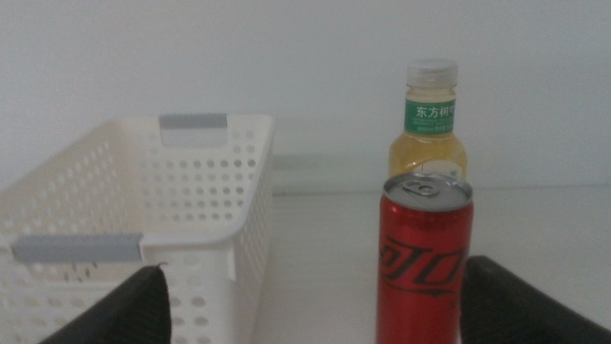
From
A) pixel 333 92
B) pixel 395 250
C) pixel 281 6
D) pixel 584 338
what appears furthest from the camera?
pixel 333 92

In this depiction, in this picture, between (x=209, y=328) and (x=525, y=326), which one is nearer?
(x=525, y=326)

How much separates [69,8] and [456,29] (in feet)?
1.471

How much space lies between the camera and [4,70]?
58.4 cm

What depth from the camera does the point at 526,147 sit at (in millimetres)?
621

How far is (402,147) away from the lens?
16.10 inches

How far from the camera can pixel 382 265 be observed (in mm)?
311

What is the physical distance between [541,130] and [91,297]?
1.807ft

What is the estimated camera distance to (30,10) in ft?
1.822

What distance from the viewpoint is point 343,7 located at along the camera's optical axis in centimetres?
55.5

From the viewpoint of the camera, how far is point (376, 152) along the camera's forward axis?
24.95 inches

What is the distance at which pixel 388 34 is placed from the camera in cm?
56.7

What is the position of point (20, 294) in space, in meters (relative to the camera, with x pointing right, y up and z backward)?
(-0.175, -0.076, -0.295)

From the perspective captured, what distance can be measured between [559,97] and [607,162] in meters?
0.118

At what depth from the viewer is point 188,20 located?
56.1cm

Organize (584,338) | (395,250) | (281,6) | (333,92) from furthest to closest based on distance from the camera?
1. (333,92)
2. (281,6)
3. (395,250)
4. (584,338)

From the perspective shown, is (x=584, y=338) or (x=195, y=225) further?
(x=195, y=225)

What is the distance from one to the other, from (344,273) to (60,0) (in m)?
0.442

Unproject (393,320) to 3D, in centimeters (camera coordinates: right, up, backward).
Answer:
(5.8, -9.8, -31.7)

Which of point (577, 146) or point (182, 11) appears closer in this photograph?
point (182, 11)

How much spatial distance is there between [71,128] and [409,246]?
0.499m

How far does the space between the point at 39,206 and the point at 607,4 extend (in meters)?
0.615

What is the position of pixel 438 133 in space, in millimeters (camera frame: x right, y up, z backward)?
(109, 31, -394)
